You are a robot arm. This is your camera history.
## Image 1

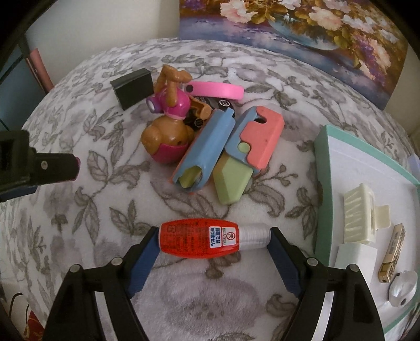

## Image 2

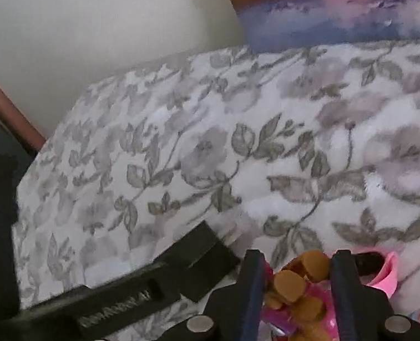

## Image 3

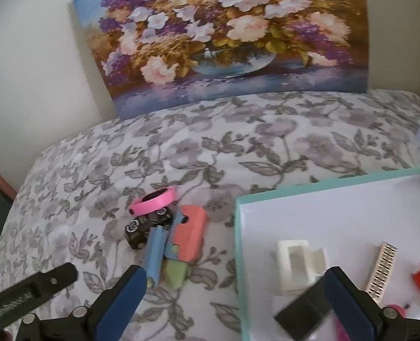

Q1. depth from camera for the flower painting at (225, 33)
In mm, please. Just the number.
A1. 348

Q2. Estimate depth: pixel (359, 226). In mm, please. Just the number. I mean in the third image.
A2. 190

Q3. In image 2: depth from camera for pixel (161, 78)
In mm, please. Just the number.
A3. 544

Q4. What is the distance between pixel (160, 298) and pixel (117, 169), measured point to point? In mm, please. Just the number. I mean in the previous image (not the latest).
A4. 319

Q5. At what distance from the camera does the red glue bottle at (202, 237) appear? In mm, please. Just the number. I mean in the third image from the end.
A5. 94

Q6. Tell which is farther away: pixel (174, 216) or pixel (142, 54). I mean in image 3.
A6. pixel (142, 54)

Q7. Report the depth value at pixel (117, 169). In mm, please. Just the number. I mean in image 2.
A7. 445

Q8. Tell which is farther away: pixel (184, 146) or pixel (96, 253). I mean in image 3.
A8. pixel (184, 146)

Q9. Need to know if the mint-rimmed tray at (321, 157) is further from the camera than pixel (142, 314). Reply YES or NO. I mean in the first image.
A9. YES

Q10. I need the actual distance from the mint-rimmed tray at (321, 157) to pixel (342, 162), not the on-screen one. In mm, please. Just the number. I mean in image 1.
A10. 46

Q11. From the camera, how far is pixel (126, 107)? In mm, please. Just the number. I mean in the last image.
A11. 494

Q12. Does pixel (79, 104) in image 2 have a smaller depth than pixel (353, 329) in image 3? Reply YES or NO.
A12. NO

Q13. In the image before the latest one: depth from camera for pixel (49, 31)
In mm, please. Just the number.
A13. 771

